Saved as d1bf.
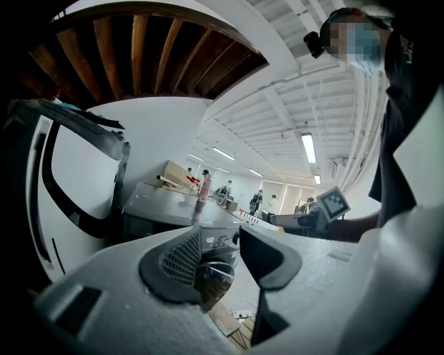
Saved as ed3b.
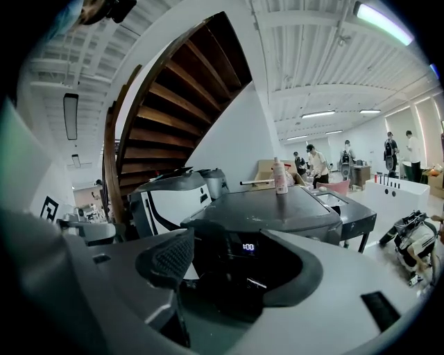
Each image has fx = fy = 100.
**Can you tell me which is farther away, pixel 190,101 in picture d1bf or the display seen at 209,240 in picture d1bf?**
pixel 190,101 in picture d1bf

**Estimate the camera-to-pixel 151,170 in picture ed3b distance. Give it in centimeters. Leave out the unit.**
157

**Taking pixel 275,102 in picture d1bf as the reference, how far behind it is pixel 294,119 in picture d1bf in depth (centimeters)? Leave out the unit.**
32

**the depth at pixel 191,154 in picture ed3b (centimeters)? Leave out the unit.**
204

